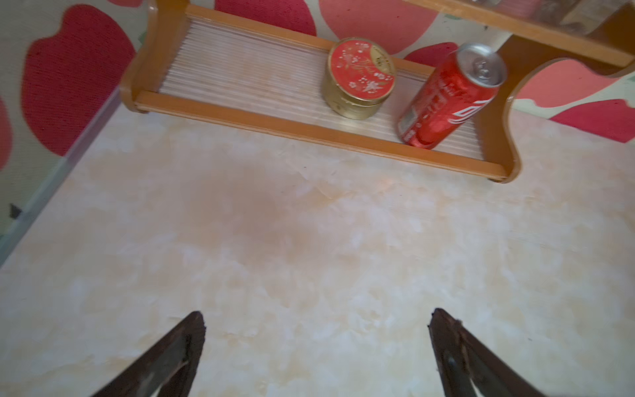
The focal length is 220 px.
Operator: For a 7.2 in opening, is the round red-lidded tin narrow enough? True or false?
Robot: true
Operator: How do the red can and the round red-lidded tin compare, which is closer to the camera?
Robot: red can
